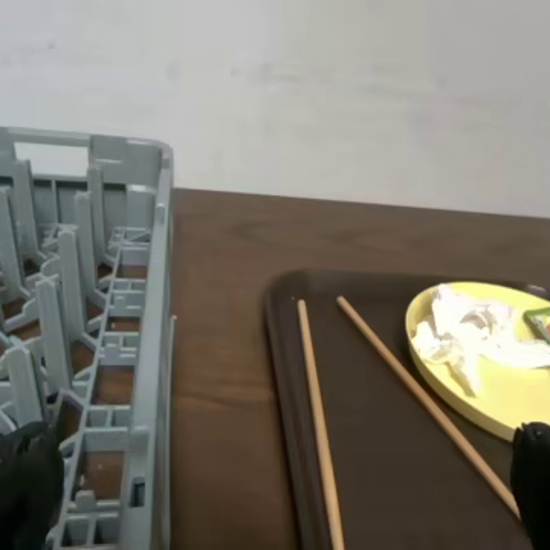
Projected onto the approach axis, the distance from the fingertips to the thin wooden chopstick at <410, 382> comes to 0.215 m.
Relative to the end effector, the thin wooden chopstick at <410, 382> falls on the right.
In the gripper's forward direction, the gap from the tips to the yellow plate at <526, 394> measures 0.218 m.
Lining my fingers up with the yellow plate takes a sideways move of 0.179 m right.
